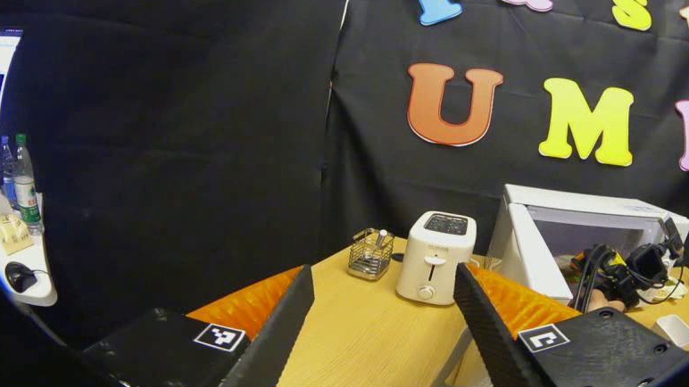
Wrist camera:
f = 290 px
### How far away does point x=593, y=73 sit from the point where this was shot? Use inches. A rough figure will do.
23 inches

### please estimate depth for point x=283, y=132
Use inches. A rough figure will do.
33 inches

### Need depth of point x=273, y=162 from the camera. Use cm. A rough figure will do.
85 centimetres

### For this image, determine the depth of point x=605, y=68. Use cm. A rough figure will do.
55 centimetres

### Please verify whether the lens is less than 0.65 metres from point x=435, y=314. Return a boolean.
True

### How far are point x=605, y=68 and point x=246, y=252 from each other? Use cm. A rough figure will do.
137 centimetres

